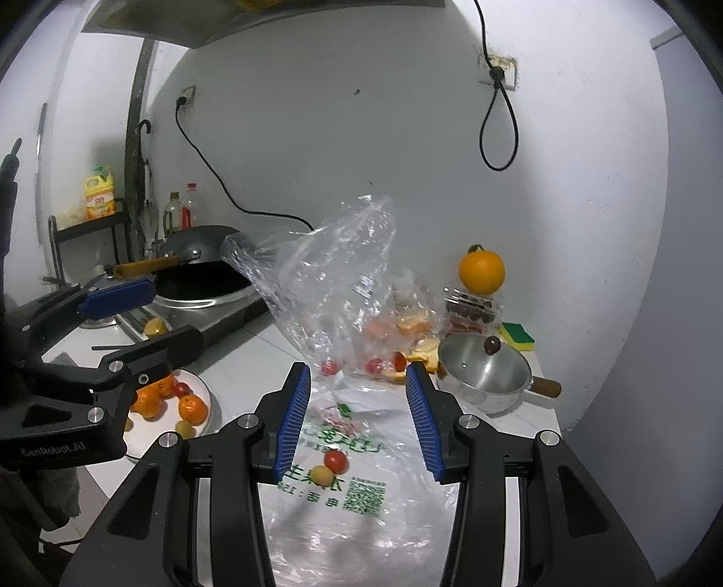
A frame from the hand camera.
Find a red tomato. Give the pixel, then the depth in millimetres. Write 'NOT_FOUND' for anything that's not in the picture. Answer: (335, 461), 280 millimetres
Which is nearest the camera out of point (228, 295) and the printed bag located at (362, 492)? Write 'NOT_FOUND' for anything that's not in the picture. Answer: the printed bag located at (362, 492)
